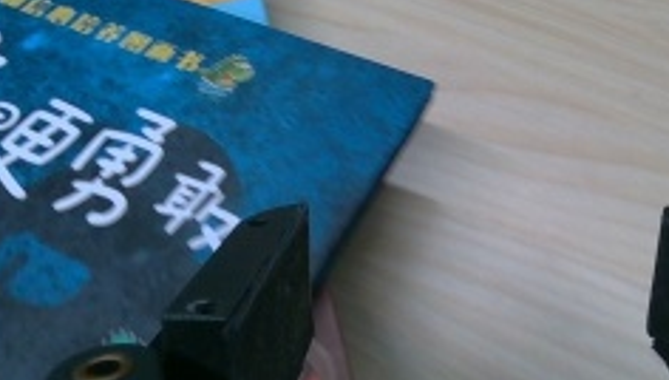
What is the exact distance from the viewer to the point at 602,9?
0.731 ft

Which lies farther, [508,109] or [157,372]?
[508,109]

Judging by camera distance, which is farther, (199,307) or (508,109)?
(508,109)

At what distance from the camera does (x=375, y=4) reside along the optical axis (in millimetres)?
240

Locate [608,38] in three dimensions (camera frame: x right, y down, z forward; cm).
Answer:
(10.0, -5.6, 21.5)

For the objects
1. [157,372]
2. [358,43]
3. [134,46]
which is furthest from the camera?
[358,43]

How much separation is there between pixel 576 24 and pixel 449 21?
0.048 metres

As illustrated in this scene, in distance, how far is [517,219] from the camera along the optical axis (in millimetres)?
181

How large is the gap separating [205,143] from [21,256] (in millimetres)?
49

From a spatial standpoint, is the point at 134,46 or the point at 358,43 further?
the point at 358,43

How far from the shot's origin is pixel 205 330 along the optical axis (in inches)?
2.61

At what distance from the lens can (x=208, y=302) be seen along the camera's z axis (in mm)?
69

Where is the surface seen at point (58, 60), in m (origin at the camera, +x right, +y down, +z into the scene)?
(-0.076, -0.036, 0.185)

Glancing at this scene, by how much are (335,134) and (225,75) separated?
0.123ft

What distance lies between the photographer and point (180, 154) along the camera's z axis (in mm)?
161

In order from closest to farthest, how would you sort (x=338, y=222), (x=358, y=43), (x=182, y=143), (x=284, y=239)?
(x=284, y=239) < (x=338, y=222) < (x=182, y=143) < (x=358, y=43)

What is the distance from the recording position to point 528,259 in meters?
0.173

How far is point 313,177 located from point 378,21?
102mm

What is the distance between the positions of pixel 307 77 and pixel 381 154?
0.034 metres

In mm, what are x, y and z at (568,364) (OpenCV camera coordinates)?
(62, 46, 156)

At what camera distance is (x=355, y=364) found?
0.165 metres

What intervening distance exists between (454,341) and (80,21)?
0.143 meters

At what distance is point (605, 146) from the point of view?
190 millimetres
